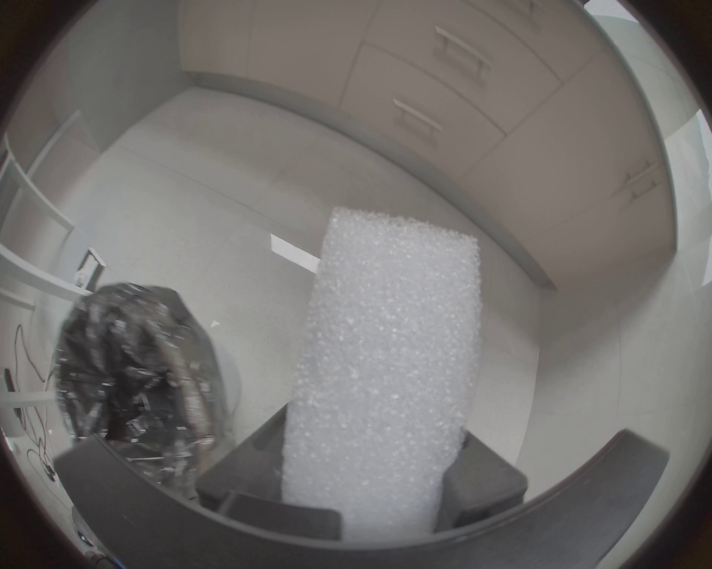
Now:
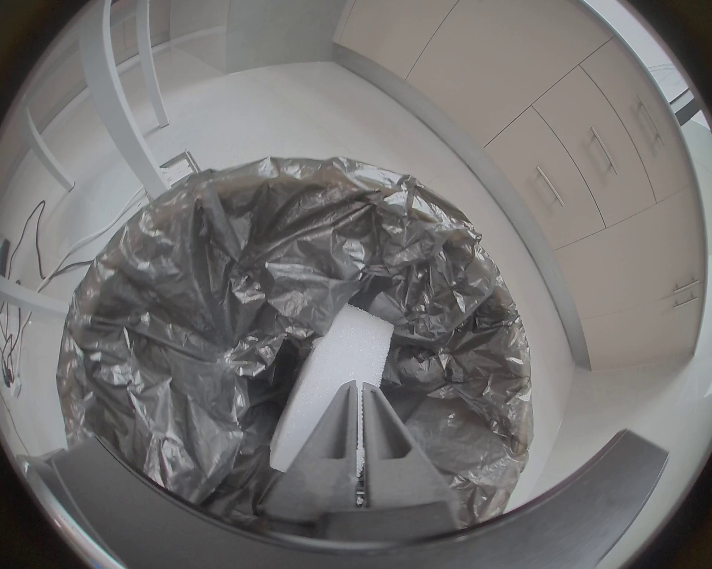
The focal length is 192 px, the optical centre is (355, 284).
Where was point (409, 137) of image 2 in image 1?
[261, 133]
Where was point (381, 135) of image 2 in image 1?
[229, 147]
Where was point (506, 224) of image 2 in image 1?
[396, 173]
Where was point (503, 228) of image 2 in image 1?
[392, 179]
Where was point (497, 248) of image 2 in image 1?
[381, 205]
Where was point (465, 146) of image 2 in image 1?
[326, 113]
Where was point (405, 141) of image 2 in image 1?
[256, 140]
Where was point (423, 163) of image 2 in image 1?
[276, 153]
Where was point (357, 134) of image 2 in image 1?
[204, 160]
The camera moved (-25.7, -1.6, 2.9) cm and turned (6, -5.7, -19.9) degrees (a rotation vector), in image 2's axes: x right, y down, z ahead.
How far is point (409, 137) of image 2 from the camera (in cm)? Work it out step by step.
Same point in image 1: (261, 133)
Lens distortion: too large to triangulate
Depth by eye ≈ 52.8 cm
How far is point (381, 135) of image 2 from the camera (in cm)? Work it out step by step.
Same point in image 1: (229, 147)
Lens distortion: too large to triangulate
Depth by eye ≈ 48.1 cm
